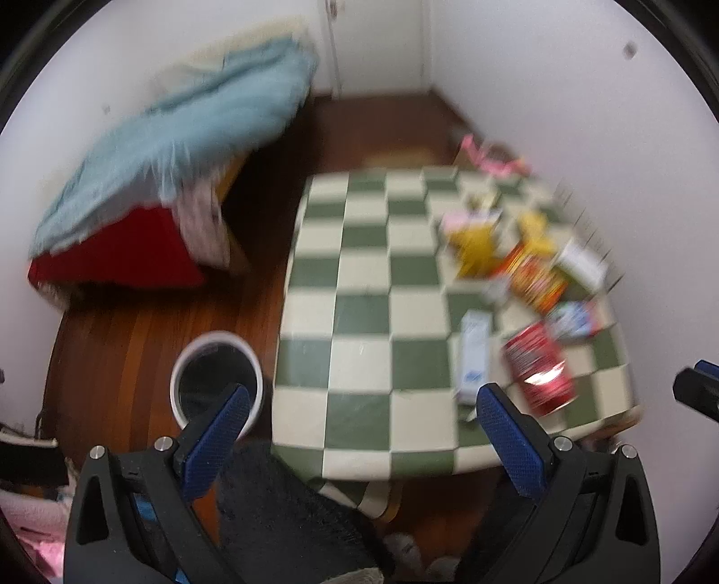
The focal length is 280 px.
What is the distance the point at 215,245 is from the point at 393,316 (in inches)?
26.14

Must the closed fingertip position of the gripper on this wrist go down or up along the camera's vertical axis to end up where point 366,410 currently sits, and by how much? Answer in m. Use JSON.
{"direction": "down", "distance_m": 0.097}

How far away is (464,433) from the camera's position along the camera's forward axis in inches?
11.72

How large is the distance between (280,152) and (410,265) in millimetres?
1498

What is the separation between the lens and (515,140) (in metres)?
0.995

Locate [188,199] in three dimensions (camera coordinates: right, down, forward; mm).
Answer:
(-495, -300, 632)

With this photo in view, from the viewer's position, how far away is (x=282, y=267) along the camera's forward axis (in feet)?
3.322

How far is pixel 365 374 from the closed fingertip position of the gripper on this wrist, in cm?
22.7

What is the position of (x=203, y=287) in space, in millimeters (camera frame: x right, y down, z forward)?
(-661, -71, 1012)

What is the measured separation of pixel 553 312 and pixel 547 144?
89.0cm

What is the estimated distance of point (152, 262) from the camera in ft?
2.646

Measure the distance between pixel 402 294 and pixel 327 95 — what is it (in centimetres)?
255.9

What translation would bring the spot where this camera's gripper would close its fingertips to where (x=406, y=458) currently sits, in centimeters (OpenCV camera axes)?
(5.4, 15.0, 16.1)

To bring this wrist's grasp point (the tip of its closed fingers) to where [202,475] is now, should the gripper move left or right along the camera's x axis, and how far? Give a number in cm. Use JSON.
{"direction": "left", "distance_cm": 5.3}

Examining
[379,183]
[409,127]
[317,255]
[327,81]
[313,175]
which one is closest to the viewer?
[317,255]

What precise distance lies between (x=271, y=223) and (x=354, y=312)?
0.920 m

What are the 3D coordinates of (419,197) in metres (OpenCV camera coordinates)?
(0.112, -0.209, 0.506)

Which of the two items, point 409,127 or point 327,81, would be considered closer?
point 409,127

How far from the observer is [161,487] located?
4.7 cm

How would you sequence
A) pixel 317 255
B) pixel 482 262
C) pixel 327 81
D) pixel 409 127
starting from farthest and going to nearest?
1. pixel 327 81
2. pixel 409 127
3. pixel 317 255
4. pixel 482 262

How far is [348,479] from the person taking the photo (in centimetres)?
28.9

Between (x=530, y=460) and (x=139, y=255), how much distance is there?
45.52 inches

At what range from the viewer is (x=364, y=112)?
170.6 cm

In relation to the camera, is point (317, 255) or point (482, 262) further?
point (317, 255)

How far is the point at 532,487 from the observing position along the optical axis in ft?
0.201

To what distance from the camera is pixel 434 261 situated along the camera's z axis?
42.7 cm

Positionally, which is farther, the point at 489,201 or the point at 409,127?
the point at 409,127
